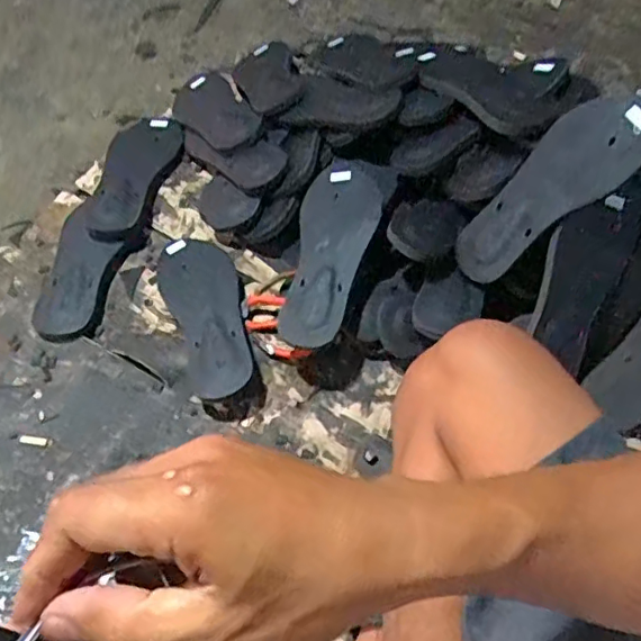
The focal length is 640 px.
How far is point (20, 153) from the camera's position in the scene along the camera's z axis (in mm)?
918

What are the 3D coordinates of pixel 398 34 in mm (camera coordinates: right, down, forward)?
(144, -529, 1187)

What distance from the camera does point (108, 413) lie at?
0.706 meters

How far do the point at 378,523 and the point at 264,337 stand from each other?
1.681 feet

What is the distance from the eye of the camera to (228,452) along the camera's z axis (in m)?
0.236

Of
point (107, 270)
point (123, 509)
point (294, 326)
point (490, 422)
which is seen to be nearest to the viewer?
point (123, 509)

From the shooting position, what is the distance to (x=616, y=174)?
666mm

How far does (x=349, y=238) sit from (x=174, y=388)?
256 millimetres

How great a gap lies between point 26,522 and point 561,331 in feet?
2.028

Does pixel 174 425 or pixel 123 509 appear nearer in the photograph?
pixel 123 509

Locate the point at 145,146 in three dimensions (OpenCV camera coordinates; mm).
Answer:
(-243, -242, 894)

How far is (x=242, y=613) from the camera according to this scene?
0.718 feet

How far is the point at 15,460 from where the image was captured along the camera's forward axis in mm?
669

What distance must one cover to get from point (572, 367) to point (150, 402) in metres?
0.503

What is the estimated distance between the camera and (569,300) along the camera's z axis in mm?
746

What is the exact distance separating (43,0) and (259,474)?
1.213 metres

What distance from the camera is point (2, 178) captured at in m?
0.890

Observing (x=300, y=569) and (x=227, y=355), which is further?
(x=227, y=355)

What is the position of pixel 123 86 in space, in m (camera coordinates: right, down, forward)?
(-0.301, -0.358, 0.982)

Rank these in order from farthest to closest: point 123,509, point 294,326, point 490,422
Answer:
point 294,326, point 490,422, point 123,509

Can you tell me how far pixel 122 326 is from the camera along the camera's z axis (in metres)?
0.768

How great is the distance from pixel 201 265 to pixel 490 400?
1.408 ft

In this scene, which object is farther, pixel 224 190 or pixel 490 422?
pixel 224 190
